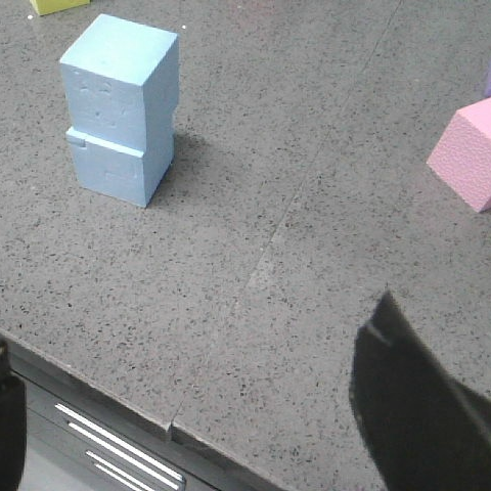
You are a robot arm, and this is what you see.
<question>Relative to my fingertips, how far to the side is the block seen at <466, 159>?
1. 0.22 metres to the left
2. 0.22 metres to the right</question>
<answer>2</answer>
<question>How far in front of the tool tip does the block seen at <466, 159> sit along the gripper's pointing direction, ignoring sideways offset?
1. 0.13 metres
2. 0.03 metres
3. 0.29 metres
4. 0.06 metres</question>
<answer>3</answer>
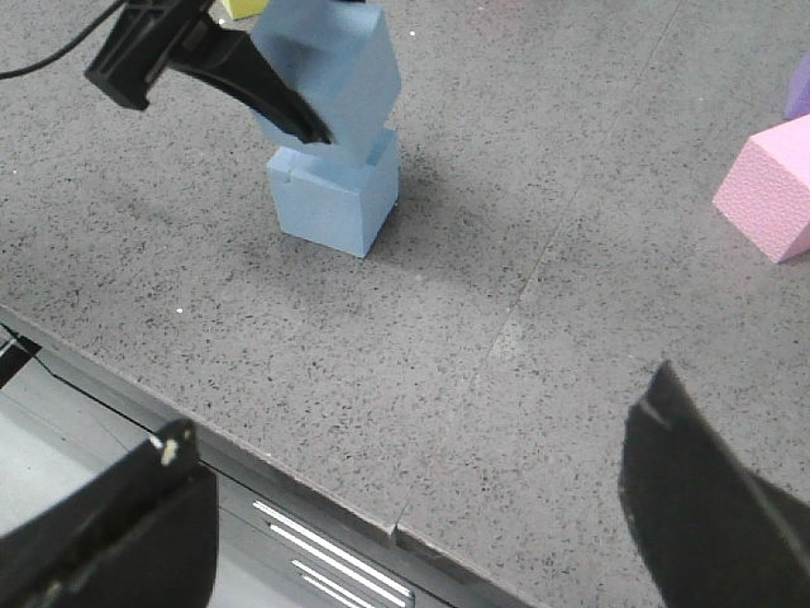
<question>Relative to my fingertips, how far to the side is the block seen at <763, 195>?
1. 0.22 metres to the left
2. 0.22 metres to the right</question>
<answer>2</answer>
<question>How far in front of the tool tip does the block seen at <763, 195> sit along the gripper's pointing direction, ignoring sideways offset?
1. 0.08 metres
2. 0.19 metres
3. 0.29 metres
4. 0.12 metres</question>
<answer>3</answer>
